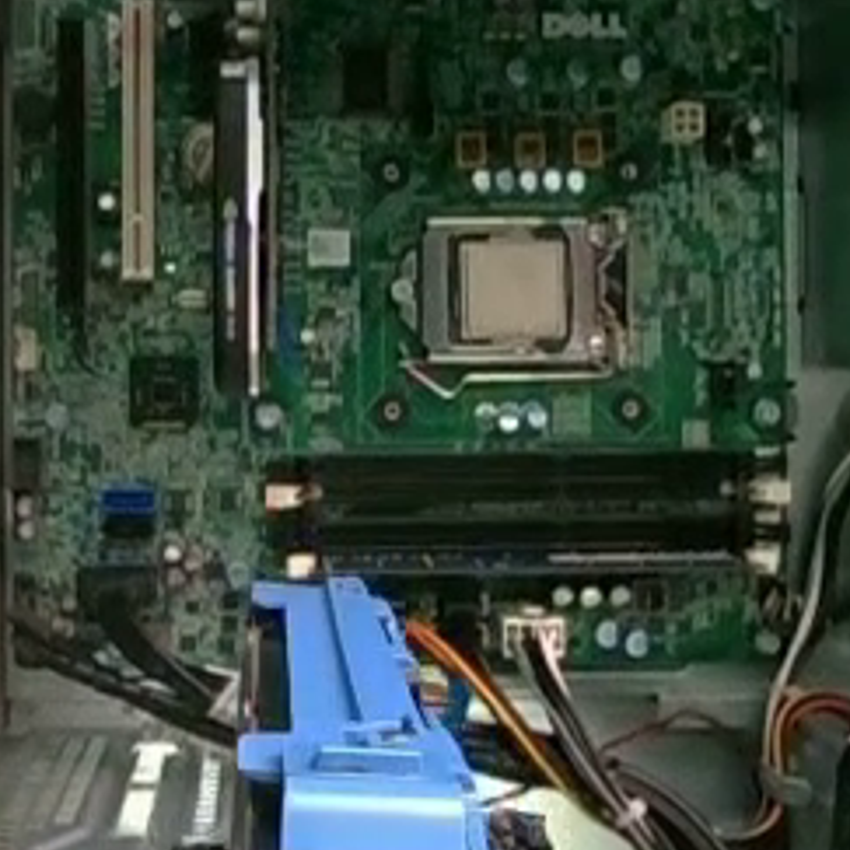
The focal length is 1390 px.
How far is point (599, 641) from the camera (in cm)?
42.7
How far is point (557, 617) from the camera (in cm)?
41.3
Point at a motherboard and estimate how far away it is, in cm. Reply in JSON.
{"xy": [400, 246], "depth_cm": 43.4}
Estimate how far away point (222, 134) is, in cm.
36.7
